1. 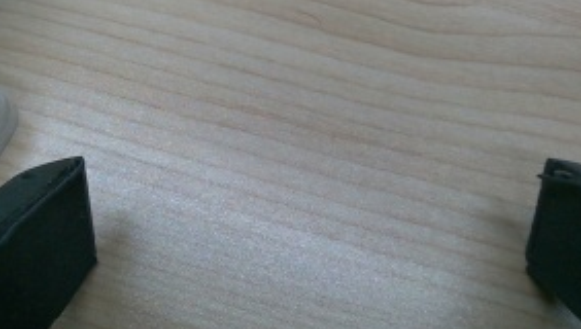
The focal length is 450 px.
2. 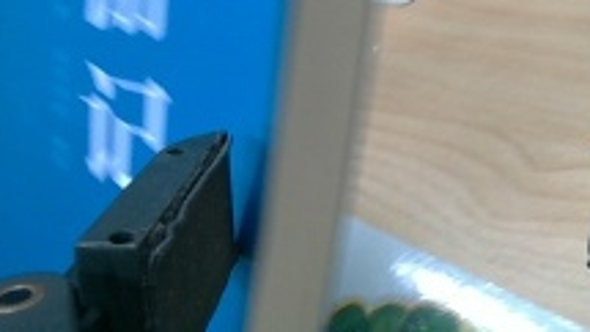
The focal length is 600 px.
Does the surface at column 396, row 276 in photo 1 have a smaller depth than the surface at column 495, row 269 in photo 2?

Yep.

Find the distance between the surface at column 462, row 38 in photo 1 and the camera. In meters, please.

0.121 metres.

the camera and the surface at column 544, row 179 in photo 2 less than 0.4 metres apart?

Yep.

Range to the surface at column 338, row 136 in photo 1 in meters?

0.108 metres.

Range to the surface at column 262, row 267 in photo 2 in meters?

0.115 metres.

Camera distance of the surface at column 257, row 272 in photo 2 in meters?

0.115 metres.

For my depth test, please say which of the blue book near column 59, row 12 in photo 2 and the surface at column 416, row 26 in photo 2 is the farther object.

The surface at column 416, row 26 in photo 2.

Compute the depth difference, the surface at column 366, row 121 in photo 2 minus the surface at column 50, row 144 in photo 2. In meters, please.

0.150 metres.

